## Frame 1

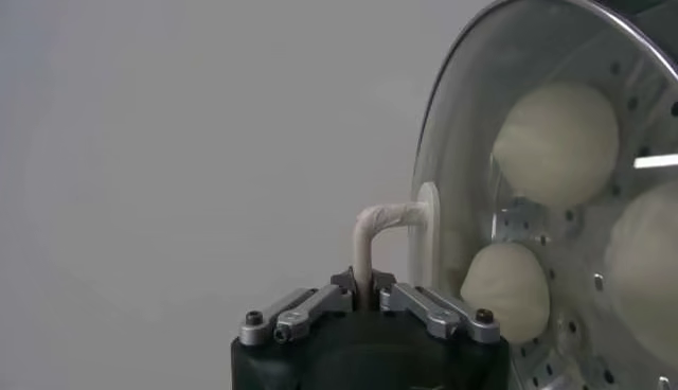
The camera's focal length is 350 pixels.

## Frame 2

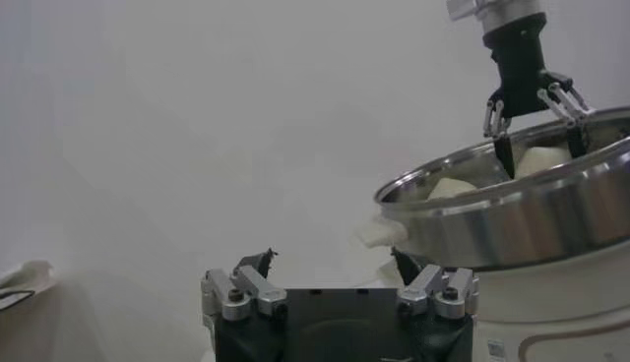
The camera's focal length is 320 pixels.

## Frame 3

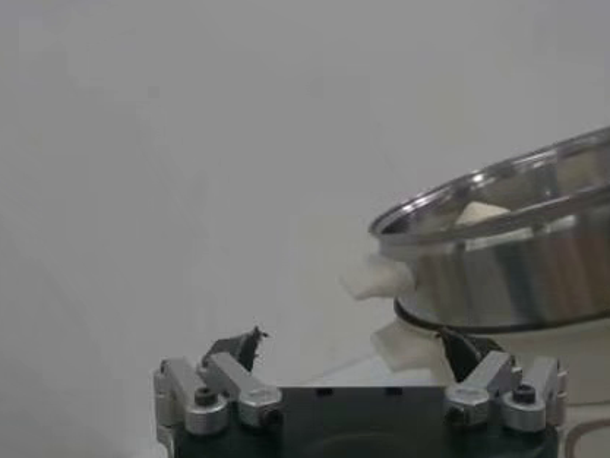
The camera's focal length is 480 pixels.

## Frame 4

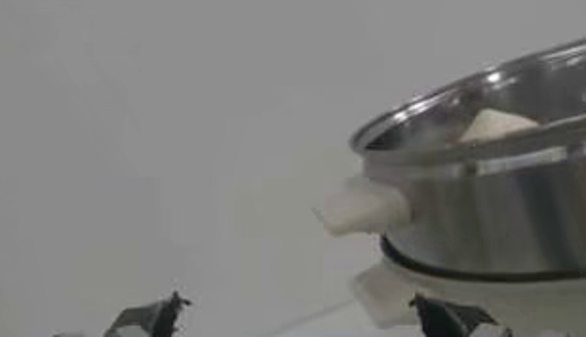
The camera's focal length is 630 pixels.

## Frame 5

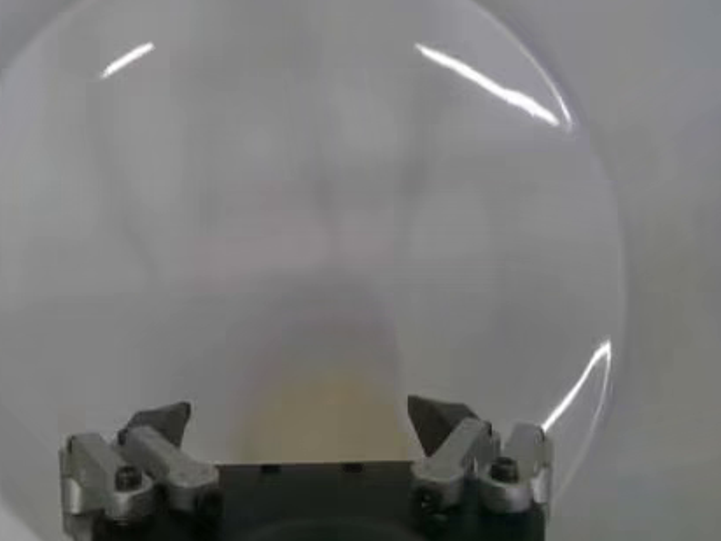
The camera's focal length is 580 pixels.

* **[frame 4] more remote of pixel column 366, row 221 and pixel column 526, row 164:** pixel column 366, row 221
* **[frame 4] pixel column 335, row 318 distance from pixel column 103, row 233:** 25.9 centimetres
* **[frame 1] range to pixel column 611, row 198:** 19.1 centimetres
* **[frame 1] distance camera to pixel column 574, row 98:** 22.4 centimetres
